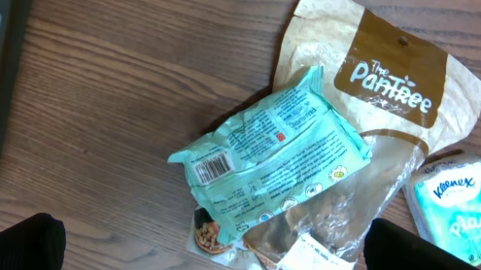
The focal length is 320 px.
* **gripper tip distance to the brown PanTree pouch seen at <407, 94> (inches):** 7.0
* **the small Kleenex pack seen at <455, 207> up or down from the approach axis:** down
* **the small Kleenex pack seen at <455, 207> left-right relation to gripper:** right
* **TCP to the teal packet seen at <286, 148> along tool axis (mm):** 114
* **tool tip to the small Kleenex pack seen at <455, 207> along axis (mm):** 102
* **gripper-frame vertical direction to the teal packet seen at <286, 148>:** down
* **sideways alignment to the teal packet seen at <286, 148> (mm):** 51 right
